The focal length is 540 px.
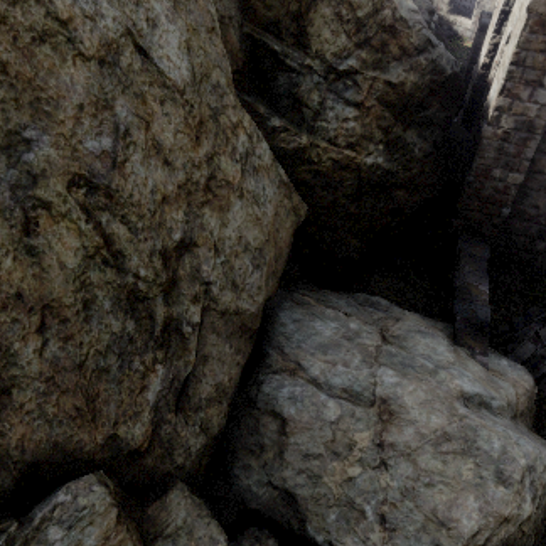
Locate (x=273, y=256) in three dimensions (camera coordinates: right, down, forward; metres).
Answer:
(0.06, -0.24, 10.81)

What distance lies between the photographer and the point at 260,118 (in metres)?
11.5

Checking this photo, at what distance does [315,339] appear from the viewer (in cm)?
1068

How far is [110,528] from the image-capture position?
21.2 ft

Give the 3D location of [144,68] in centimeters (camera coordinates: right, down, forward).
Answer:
(-180, -285, 862)

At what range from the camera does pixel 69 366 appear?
6977mm

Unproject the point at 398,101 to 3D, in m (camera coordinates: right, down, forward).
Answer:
(2.90, -3.75, 12.75)

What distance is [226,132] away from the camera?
392 inches

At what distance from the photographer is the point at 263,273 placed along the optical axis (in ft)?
34.3

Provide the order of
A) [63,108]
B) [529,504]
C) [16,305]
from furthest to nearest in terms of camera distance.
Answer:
1. [529,504]
2. [63,108]
3. [16,305]

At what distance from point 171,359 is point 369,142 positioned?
7.13 m

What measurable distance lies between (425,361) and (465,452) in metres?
2.32

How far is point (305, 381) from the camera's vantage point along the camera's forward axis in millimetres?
9967

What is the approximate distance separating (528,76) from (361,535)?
33.1ft

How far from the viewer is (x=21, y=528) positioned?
585 cm

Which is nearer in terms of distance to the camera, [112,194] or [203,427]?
[112,194]

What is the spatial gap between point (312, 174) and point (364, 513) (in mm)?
7231

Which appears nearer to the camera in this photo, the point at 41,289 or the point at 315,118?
the point at 41,289

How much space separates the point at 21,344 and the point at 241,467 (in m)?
4.53

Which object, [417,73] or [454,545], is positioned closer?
[454,545]

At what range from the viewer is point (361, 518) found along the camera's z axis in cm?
836

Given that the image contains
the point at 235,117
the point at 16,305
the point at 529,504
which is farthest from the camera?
the point at 235,117

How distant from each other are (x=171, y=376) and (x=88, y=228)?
2.45m
